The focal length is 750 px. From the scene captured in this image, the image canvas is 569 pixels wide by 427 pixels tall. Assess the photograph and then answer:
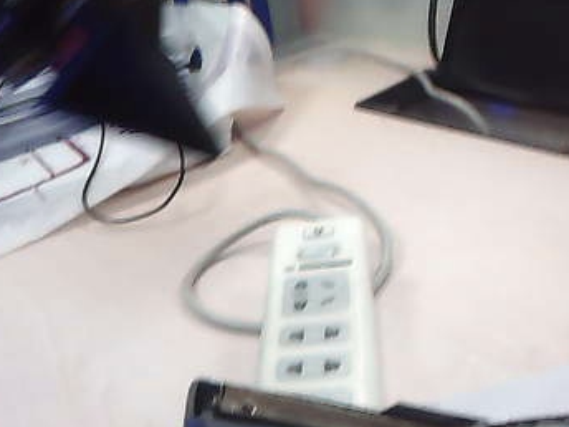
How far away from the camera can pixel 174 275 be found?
20.39 inches

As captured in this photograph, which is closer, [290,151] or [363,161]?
[363,161]

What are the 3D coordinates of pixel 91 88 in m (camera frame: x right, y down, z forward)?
(-0.087, -0.056, 0.334)

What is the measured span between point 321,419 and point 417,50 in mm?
628

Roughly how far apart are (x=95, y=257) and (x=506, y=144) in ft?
1.095

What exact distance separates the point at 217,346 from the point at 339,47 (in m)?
0.564

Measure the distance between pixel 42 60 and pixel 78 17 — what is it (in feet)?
0.079

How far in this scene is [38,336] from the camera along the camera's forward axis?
0.483 m

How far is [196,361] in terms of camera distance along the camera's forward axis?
1.412ft

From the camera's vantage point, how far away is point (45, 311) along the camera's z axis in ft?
1.661

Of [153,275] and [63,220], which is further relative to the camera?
[63,220]

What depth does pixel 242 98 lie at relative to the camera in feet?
2.265

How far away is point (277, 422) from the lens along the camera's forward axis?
0.284 m

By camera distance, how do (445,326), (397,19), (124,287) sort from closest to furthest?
(445,326) < (124,287) < (397,19)

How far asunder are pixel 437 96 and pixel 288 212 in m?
0.223

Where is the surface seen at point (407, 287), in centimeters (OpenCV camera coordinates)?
(7.4, 4.4, 45.9)

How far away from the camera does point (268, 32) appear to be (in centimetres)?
95.9

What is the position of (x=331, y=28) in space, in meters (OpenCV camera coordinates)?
(0.059, -0.232, 0.945)

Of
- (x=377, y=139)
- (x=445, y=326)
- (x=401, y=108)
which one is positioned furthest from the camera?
(x=401, y=108)

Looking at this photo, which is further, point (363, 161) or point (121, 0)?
point (363, 161)

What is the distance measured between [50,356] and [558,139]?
0.407 metres

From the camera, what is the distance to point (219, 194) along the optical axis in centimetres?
62.0

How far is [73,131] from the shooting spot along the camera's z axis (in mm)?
723
